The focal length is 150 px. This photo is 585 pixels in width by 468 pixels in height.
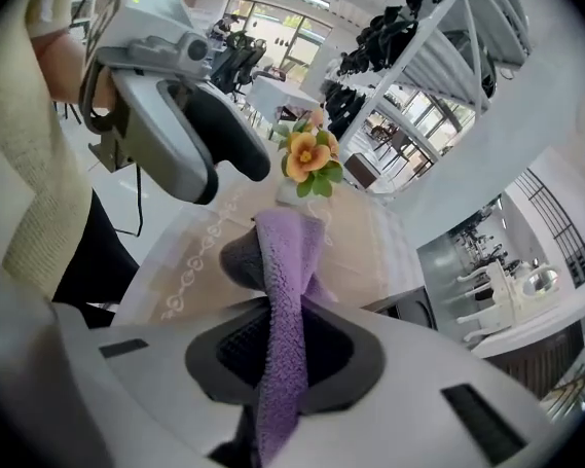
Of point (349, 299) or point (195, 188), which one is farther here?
point (349, 299)

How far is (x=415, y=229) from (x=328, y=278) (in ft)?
2.443

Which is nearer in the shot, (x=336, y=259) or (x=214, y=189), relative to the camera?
(x=214, y=189)

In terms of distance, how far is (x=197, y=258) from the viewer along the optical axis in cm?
17.3

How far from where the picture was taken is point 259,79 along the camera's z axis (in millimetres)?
1338

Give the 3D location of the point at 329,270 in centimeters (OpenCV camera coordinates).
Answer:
(6.1, 6.0, 25.2)

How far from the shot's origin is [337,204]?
358mm

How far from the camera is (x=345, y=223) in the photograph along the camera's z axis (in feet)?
1.092

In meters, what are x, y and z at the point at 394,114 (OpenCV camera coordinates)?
(0.463, -0.526, 0.512)

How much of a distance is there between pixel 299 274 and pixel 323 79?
15.982 feet

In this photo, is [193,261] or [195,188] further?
[193,261]

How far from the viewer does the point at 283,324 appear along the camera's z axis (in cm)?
8.2

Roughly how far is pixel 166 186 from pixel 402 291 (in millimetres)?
428

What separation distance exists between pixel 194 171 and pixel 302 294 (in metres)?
0.094

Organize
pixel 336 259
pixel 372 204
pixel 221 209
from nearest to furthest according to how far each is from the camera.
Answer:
pixel 221 209, pixel 336 259, pixel 372 204

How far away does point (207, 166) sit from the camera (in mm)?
61

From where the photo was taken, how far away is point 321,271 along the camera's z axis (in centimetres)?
24.4

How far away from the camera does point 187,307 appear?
5.67 inches

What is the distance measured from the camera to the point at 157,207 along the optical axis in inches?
6.86

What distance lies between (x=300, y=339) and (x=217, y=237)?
16.6 cm

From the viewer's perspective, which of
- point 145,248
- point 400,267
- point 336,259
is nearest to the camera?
point 145,248

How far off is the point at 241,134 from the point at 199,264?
15.2cm

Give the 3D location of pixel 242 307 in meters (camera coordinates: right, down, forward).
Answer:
(-0.030, 0.045, 0.088)
